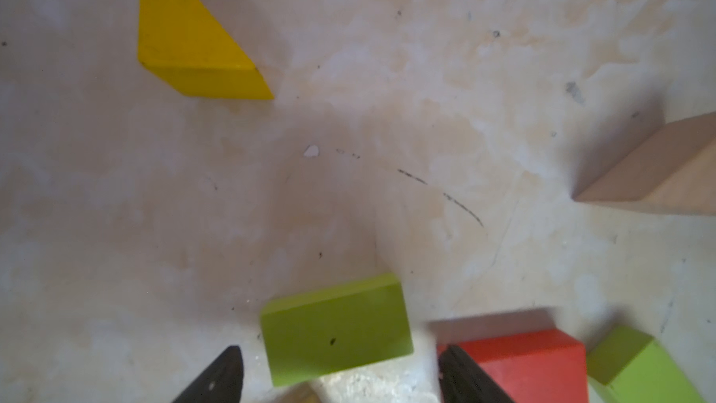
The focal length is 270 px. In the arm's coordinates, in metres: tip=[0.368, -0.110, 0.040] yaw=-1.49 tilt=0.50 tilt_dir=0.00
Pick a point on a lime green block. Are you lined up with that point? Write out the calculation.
Lime green block: pixel (337, 331)
Going straight down, the gripper lands at: (339, 346)
Error right in the picture: about -0.001 m
Error up in the picture: about 0.006 m
Picture right, in the arm's axes = (cos(yaw), sin(yaw)) = (cos(-1.49), sin(-1.49)) = (0.081, -0.997)
Picture up, in the arm's axes = (-sin(yaw), cos(yaw)) = (0.997, 0.081)
Move = error right * picture right + error up * picture up = -0.001 * (0.081, -0.997) + 0.006 * (0.997, 0.081) = (0.006, 0.001) m
Goal = tip + move = (0.368, -0.110) + (0.006, 0.001) = (0.374, -0.109) m
Distance to move = sqrt(0.006^2 + 0.001^2) = 0.006 m
Lined up (within 0.02 m)? 0.006 < 0.02, so yes
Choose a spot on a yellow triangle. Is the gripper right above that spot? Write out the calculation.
Yellow triangle: pixel (192, 46)
Going straight down, the gripper lands at: (339, 346)
Error right in the picture: about -0.053 m
Error up in the picture: about 0.105 m
Picture right, in the arm's axes = (cos(yaw), sin(yaw)) = (cos(-1.49), sin(-1.49)) = (0.081, -0.997)
Picture up, in the arm's axes = (-sin(yaw), cos(yaw)) = (0.997, 0.081)
Move = error right * picture right + error up * picture up = -0.053 * (0.081, -0.997) + 0.105 * (0.997, 0.081) = (0.100, 0.061) m
Goal = tip + move = (0.368, -0.110) + (0.100, 0.061) = (0.468, -0.049) m
Distance to move = sqrt(0.100^2 + 0.061^2) = 0.117 m
Lined up (within 0.02 m)? 0.117 >= 0.02, so no
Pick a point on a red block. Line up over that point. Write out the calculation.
Red block: pixel (532, 370)
Going straight down, the gripper lands at: (339, 346)
Error right in the picture: about 0.083 m
Error up in the picture: about -0.014 m
Picture right, in the arm's axes = (cos(yaw), sin(yaw)) = (cos(-1.49), sin(-1.49)) = (0.081, -0.997)
Picture up, in the arm's axes = (-sin(yaw), cos(yaw)) = (0.997, 0.081)
Move = error right * picture right + error up * picture up = 0.083 * (0.081, -0.997) + (-0.014) * (0.997, 0.081) = (-0.007, -0.084) m
Goal = tip + move = (0.368, -0.110) + (-0.007, -0.084) = (0.361, -0.194) m
Distance to move = sqrt((-0.007)^2 + (-0.084)^2) = 0.084 m
Lined up before moving (within 0.02 m)? 0.084 >= 0.02, so no
